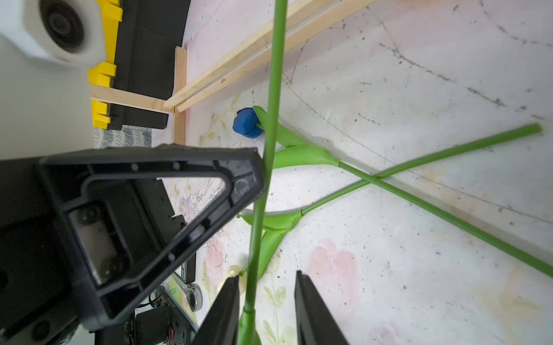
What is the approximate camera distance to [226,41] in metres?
0.357

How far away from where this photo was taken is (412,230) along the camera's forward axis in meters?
0.160

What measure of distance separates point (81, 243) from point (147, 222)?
2.6cm

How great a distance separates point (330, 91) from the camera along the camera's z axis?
21.1 cm

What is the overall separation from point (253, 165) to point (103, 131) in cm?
74.6

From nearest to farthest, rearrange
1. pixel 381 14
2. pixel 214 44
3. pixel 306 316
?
pixel 306 316 < pixel 381 14 < pixel 214 44

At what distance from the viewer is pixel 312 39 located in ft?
0.746

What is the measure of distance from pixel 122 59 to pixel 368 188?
0.519m

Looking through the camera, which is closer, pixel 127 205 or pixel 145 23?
pixel 127 205

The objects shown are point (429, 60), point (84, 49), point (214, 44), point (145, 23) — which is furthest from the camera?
point (145, 23)

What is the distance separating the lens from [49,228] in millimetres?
77

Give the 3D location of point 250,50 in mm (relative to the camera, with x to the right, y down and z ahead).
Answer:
(-30, -130, 241)

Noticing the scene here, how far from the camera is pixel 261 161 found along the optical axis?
0.084 m

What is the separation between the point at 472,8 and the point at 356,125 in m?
0.095

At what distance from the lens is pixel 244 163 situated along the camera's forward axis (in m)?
0.082

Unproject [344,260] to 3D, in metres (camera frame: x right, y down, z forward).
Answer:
(0.060, 0.072, 0.196)

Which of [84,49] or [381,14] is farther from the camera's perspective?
[381,14]

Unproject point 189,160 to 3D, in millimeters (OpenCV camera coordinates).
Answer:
(-34, -4, 82)

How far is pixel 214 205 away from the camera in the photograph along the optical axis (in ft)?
0.272

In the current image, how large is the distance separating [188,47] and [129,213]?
1.633 ft

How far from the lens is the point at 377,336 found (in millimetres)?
175

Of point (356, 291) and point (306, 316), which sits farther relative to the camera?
point (356, 291)

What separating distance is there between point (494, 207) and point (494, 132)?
0.041 meters
